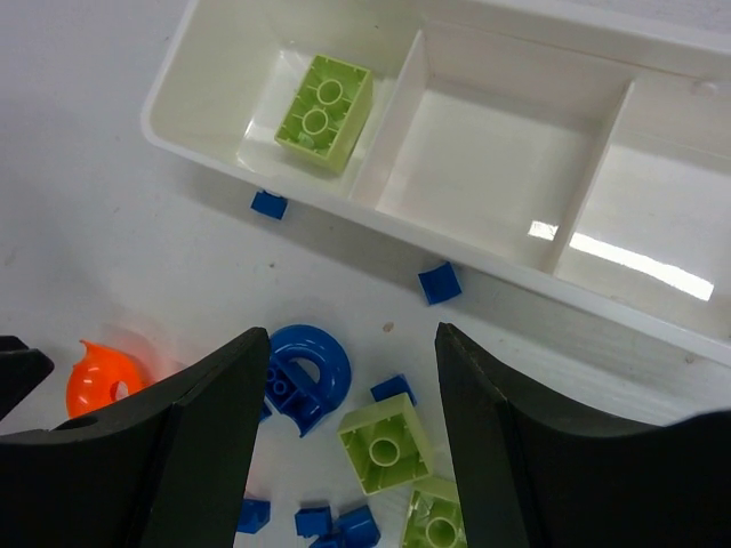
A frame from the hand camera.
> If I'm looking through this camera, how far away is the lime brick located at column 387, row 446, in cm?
19.2
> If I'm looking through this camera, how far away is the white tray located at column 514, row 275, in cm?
14.8
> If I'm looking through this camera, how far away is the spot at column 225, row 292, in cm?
24.5
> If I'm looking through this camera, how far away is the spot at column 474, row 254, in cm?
15.2
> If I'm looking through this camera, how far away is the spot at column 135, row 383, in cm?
24.4
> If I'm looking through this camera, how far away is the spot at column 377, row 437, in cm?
19.1
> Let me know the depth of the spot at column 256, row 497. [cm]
22.8
